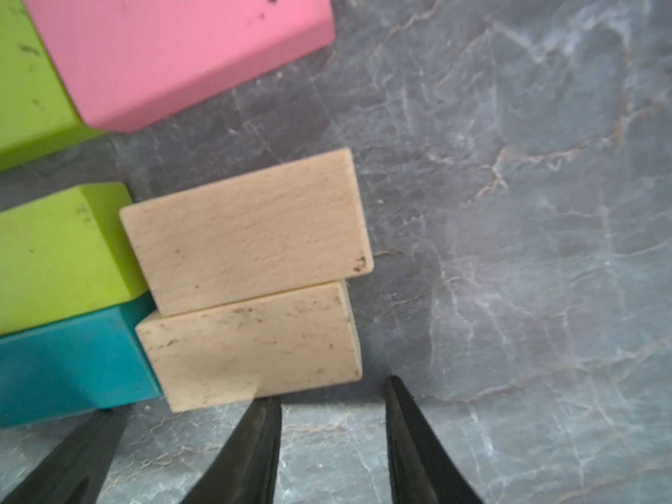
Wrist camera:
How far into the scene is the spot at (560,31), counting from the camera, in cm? 6.7 centimeters
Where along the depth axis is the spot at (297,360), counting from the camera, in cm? 8.1 centimeters
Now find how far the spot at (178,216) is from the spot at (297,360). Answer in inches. 1.9 inches
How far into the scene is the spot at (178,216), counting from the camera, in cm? 7.0 centimeters
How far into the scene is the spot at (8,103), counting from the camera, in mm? 63 millimeters
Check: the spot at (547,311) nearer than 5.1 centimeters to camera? no
